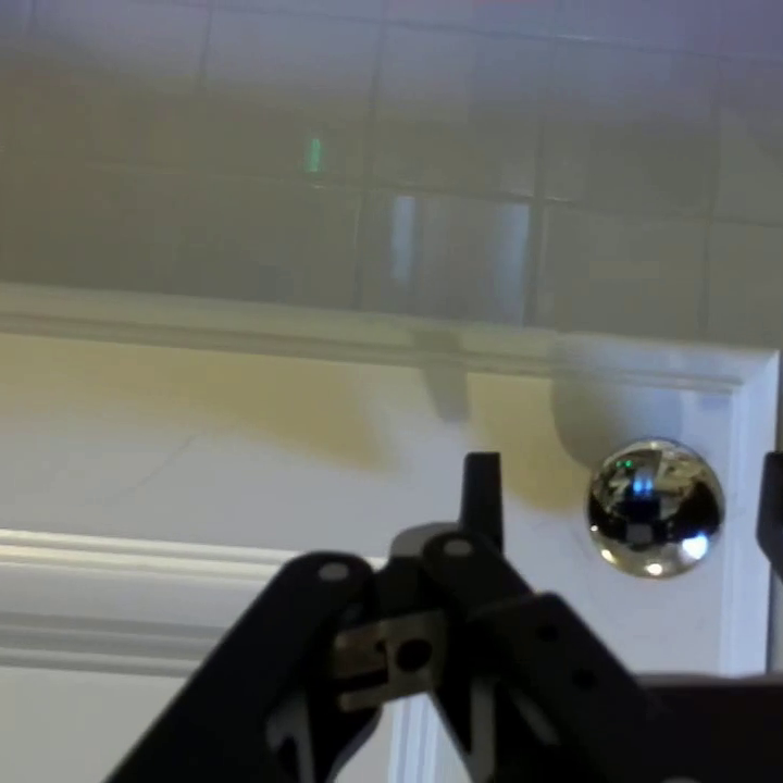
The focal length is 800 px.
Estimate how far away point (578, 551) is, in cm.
20.1
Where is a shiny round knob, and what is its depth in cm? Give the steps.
Position in the image: (656, 501)
Edges: (655, 439), (655, 578)
Size in the image = 578 - 439 = 139 px
Physical size ≈ 3.3 cm
Distance = focal length * physical size / size in the image = 800 * 3.3 / 139 = 19.0 cm
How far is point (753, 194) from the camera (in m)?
0.550
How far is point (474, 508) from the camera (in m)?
0.136
